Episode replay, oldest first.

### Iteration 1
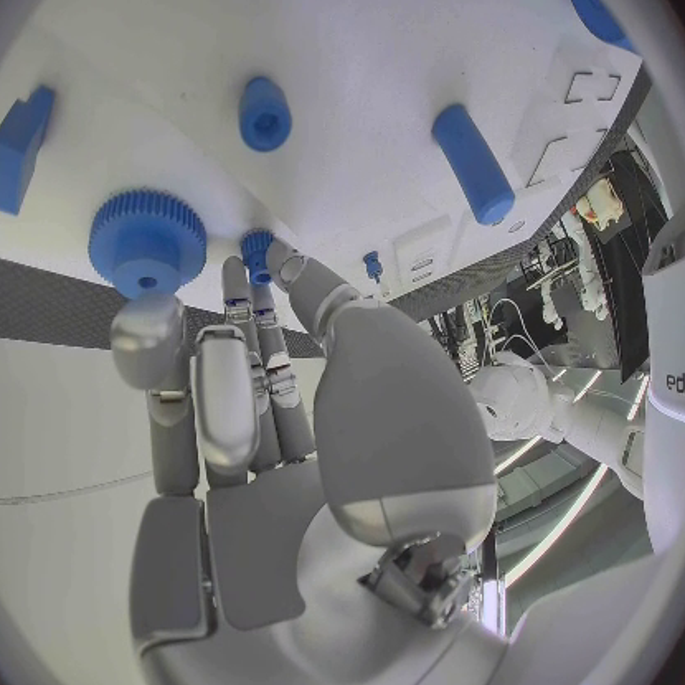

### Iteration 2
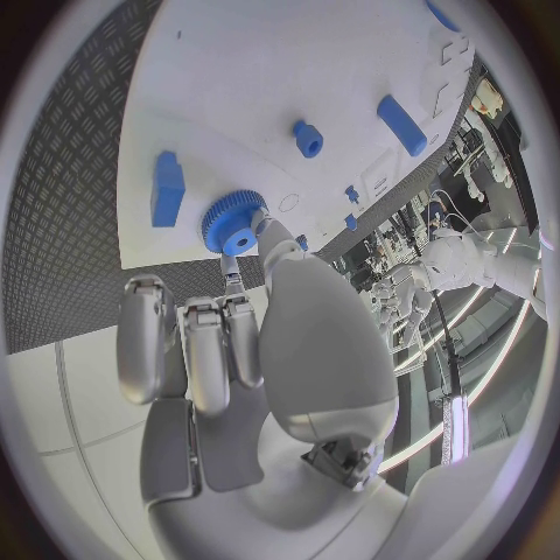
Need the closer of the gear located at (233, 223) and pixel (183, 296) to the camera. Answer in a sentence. Of the two, the gear located at (233, 223) and pixel (183, 296), the one nearest the camera is the gear located at (233, 223).
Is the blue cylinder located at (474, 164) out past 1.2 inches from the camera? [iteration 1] yes
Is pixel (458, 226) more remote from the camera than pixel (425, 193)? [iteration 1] yes
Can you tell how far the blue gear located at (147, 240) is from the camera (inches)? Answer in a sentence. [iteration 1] The blue gear located at (147, 240) appears at a camera distance of 2.7 inches.
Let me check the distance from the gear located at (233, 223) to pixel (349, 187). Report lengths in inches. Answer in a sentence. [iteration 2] As the crow flies, the gear located at (233, 223) to pixel (349, 187) is 6.5 inches.
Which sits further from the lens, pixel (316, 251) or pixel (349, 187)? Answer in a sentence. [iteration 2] Of pixel (349, 187) and pixel (316, 251), the one farther from the camera is pixel (316, 251).
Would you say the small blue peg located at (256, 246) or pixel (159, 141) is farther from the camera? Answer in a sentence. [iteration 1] Of the small blue peg located at (256, 246) and pixel (159, 141), the one farther from the camera is the small blue peg located at (256, 246).
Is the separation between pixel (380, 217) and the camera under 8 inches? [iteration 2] no
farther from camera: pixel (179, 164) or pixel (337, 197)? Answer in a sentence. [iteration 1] Seen from the camera, of pixel (179, 164) and pixel (337, 197) the further one is pixel (337, 197).
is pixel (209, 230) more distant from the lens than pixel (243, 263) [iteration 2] no
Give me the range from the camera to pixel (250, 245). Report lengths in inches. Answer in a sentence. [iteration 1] From where the picture was taken, pixel (250, 245) is about 4.4 inches away.
